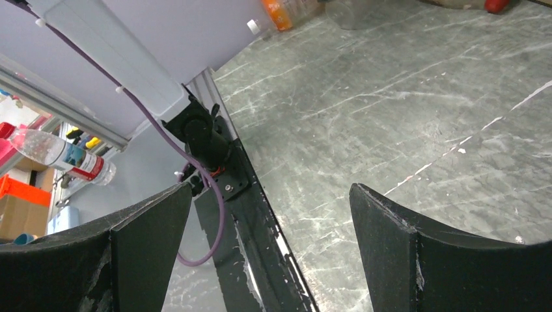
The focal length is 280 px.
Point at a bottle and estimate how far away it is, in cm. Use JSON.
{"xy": [45, 147], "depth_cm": 58.4}
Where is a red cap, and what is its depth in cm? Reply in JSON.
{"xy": [6, 127], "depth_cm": 53.1}
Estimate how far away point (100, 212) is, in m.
0.65
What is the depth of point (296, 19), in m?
0.61
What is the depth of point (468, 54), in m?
0.40
